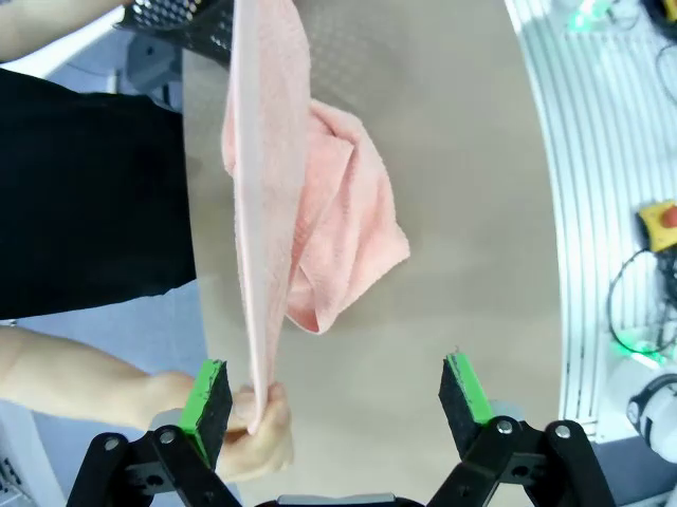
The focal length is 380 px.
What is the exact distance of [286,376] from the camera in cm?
62.1

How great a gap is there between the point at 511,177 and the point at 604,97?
0.340 metres

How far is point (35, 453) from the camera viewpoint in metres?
2.349

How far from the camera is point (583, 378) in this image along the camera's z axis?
618mm

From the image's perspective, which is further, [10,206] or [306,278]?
[306,278]

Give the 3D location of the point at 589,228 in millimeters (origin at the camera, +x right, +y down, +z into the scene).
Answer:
(466, -57, 605)

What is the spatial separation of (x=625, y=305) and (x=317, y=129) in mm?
645

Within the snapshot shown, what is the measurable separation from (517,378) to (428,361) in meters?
0.143

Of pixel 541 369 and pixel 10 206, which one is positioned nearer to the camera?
pixel 10 206

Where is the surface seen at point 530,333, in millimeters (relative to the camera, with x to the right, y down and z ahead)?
(285, 109, 513)

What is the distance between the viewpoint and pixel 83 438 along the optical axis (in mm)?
2072

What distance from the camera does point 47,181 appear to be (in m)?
0.406

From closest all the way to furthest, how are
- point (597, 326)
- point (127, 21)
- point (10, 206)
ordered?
point (10, 206), point (127, 21), point (597, 326)

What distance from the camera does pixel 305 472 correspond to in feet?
2.053

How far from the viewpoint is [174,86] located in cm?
154.3

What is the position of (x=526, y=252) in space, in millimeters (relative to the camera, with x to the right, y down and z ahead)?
(271, -10, 509)

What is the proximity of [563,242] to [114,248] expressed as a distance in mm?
768

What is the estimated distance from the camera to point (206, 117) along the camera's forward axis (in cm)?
63.6

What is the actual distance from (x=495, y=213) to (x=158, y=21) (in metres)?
0.632

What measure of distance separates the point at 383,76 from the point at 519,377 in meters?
0.508

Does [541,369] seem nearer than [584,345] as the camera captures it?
Yes

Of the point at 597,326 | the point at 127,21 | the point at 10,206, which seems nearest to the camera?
the point at 10,206

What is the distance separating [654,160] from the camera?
0.554 metres
